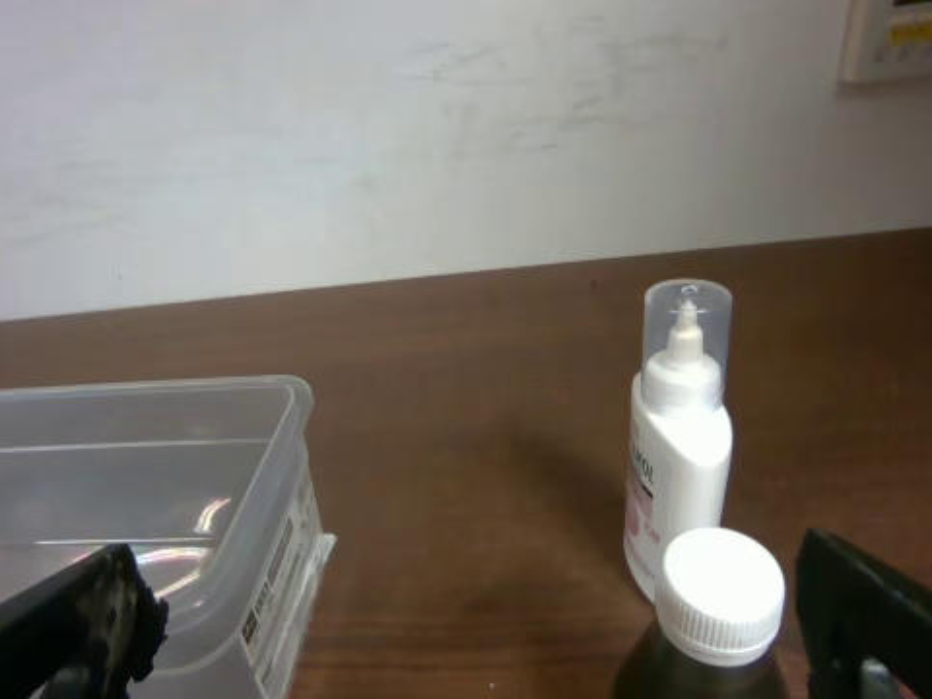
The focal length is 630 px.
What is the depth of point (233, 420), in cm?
29.5
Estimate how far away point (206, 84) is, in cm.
55.0
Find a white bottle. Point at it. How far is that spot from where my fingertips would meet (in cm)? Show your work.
Where the fingertips would meet: at (441, 578), depth ≈ 9.5 cm
White bottle: at (678, 418), depth ≈ 22.8 cm
Forward = object depth - fingertip depth = 22.8 - 9.5 = 13.3 cm
Right of the fingertips ≈ 8.6 cm
Down from the fingertips ≈ -0.9 cm
Total distance = √(forward² + right² + down²) = √(13.3² + 8.6² + (-0.9)²) = 15.9 cm
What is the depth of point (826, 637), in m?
0.080
